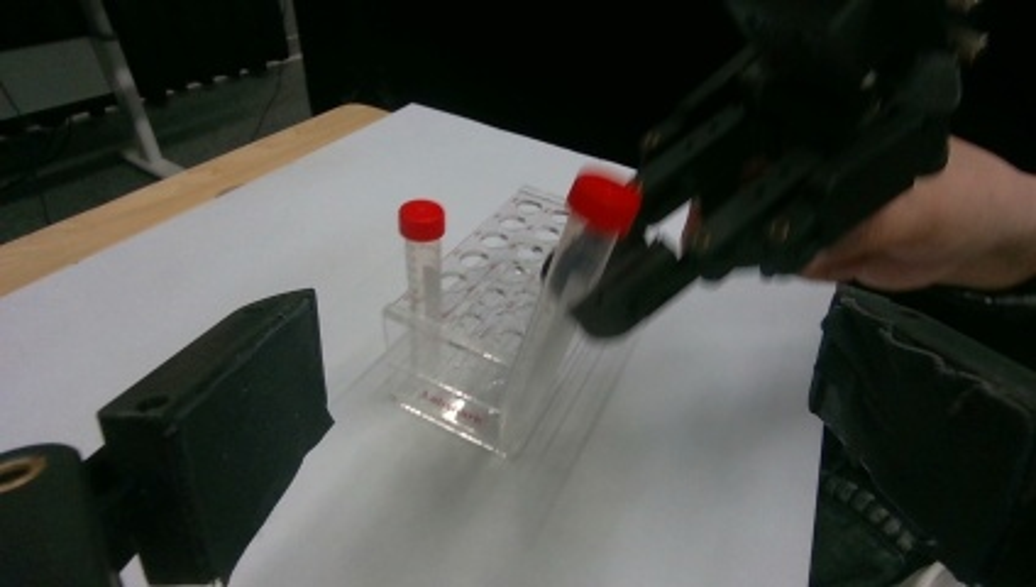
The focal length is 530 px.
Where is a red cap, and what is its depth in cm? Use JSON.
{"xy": [421, 216], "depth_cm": 23.5}
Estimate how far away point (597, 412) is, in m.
0.318
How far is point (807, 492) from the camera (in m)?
0.285
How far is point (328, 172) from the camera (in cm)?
50.9
